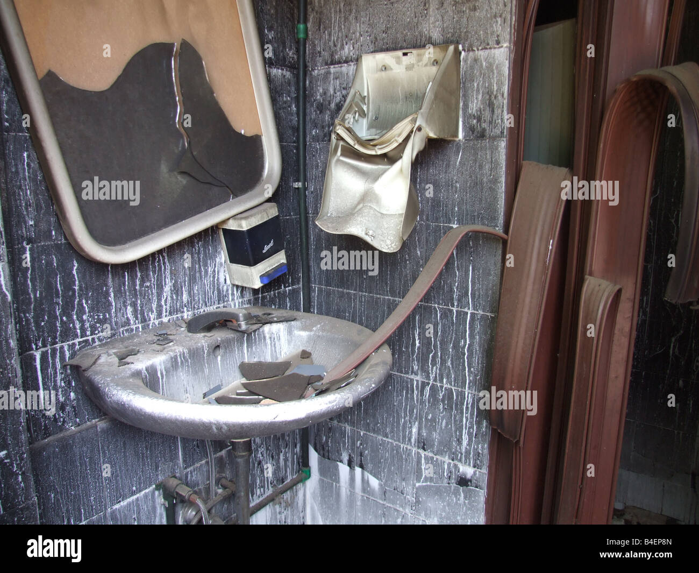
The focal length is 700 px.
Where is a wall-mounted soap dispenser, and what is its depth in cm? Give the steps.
Pixel: (254, 246)
Opposite edges: (252, 288), (254, 207)
Size in pixels = √((254 − 252)² + (288 − 207)²) = 81 px
Physical size ≈ 15.8 cm
Depth = focal length × physical size / size in pixels = 700 × 15.8 / 81 = 136.5 cm
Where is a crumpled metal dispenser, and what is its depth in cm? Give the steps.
Pixel: (388, 141)
Opposite edges: (350, 233), (428, 46)
Size in pixels = √((428 − 350)² + (233 − 46)²) = 203 px
Physical size ≈ 38.1 cm
Depth = focal length × physical size / size in pixels = 700 × 38.1 / 203 = 131.4 cm
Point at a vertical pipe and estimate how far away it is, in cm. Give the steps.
Pixel: (242, 479)
Opposite edges: (242, 439), (243, 524)
Size in pixels = √((243 − 242)² + (524 − 439)²) = 85 px
Physical size ≈ 15.4 cm
Depth = focal length × physical size / size in pixels = 700 × 15.4 / 85 = 126.8 cm
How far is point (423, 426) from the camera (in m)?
1.444
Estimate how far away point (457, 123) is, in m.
1.306
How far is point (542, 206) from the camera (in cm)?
126.5
